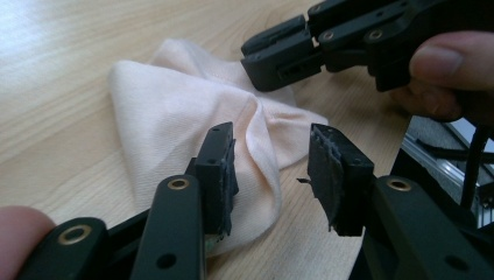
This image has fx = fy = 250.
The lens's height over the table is 4.3 inches.
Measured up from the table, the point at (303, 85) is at 0.0 inches.
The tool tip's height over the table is 0.7 inches.
